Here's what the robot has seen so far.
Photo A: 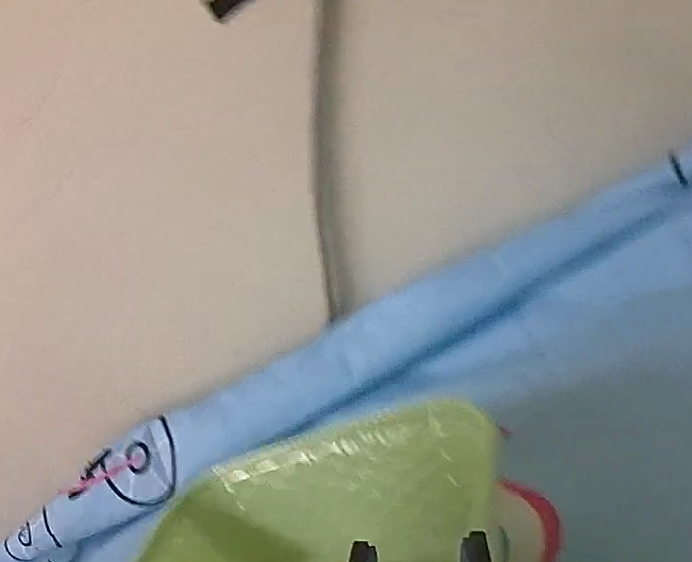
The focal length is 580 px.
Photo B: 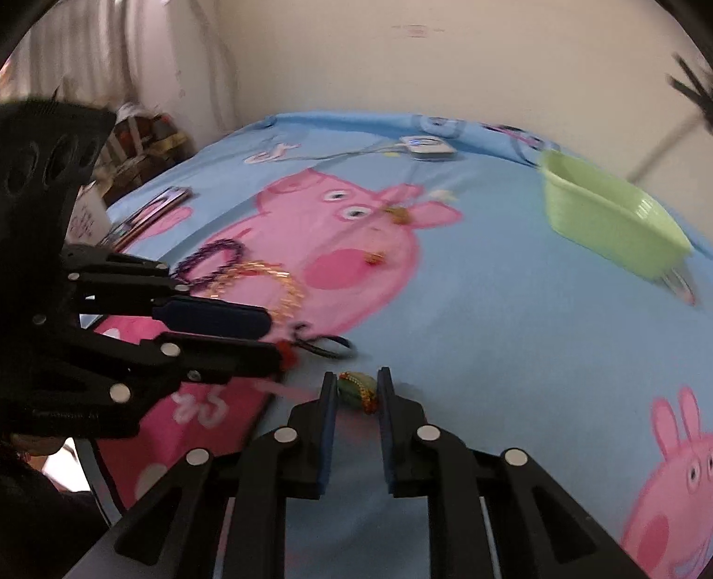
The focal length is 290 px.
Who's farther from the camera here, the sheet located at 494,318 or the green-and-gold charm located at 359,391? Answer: The sheet
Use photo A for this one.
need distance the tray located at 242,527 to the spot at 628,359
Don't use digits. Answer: One hundred ninety-five millimetres
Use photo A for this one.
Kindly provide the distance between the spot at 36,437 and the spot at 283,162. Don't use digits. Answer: Two hundred ninety-seven millimetres
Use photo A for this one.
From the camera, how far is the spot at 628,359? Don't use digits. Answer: Two hundred forty millimetres
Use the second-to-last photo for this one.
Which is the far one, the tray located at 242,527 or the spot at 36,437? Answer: The spot at 36,437
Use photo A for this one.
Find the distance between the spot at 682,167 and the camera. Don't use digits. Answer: Three hundred one millimetres
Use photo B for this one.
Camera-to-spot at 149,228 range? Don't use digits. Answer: Two hundred ninety millimetres
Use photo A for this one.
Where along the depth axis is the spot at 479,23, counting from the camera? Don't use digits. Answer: Three hundred six millimetres
